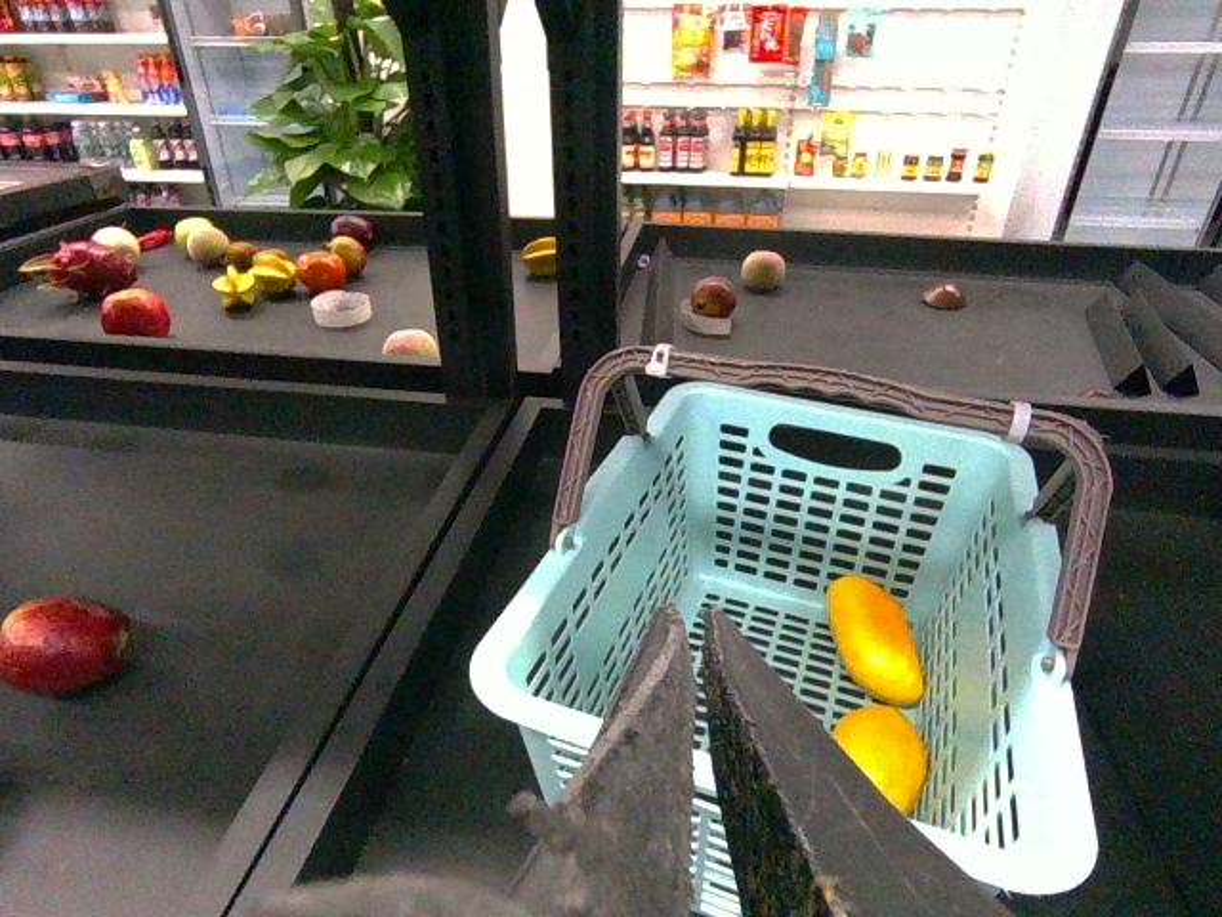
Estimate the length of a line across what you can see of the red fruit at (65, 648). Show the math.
True size ≈ 7.7 cm
Opposite edges: (65, 597), (65, 696)
Size in pixels = 696 − 597 = 99 px
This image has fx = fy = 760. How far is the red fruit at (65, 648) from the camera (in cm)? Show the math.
Distance = focal length × true size ÷ size in pixels = 760 × 7.7 ÷ 99 = 59.1 cm
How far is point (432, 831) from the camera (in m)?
0.495
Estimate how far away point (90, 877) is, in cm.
47.0
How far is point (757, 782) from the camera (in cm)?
7.4
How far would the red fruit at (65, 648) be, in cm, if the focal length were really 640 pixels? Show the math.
Distance = focal length × true size ÷ size in pixels = 640 × 7.7 ÷ 99 = 49.8 cm
